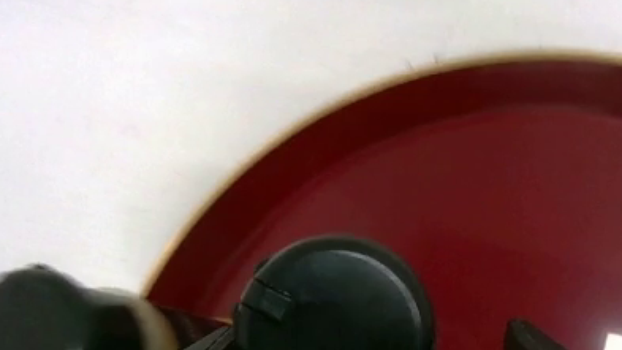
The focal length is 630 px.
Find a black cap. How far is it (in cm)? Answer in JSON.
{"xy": [334, 322], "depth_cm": 13.0}
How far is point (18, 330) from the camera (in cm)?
14.3
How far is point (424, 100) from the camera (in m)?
0.232
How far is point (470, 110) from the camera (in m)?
0.237
